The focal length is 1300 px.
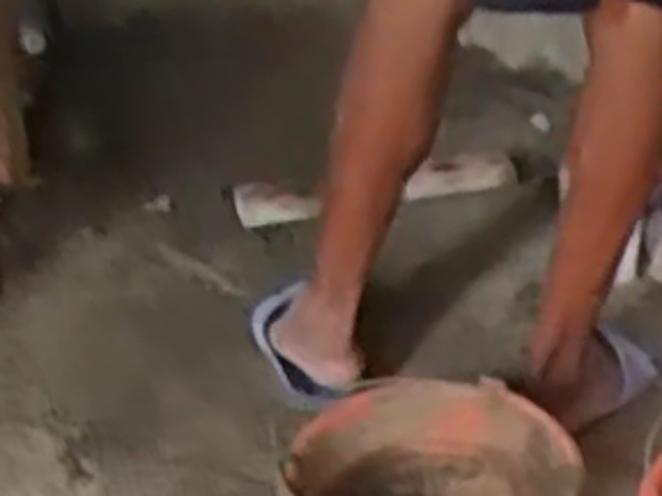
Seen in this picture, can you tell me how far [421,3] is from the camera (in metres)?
1.021

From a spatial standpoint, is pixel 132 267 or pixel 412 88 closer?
pixel 412 88

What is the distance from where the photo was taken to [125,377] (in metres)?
1.327

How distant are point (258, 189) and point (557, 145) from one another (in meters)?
0.407

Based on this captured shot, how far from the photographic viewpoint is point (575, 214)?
109.4 cm

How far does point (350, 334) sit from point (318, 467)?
158mm

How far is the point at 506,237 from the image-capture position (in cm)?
153.2

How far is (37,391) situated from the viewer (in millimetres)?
1308

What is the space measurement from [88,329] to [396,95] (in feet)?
1.565

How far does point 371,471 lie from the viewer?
1088 millimetres

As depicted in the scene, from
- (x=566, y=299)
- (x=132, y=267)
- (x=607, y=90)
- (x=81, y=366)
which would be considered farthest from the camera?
(x=132, y=267)

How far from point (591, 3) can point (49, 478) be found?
0.642 m

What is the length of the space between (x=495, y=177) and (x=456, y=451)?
55.4 cm

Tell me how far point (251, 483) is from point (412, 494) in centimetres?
16.4

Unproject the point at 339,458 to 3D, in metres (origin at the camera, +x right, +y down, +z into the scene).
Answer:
(0.007, 0.175, 1.080)

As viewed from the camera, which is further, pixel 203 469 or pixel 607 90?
pixel 203 469

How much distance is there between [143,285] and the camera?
1.468m

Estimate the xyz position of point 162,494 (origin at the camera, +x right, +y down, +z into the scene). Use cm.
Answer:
(-15.2, 22.3, 117.3)

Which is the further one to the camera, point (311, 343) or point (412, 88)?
point (311, 343)

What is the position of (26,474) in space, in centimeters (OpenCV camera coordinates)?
(-28.1, 21.0, 121.1)

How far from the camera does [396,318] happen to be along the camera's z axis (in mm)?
1443

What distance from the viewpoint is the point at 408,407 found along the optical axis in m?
1.088

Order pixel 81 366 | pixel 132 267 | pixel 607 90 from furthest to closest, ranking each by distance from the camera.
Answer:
pixel 132 267
pixel 81 366
pixel 607 90
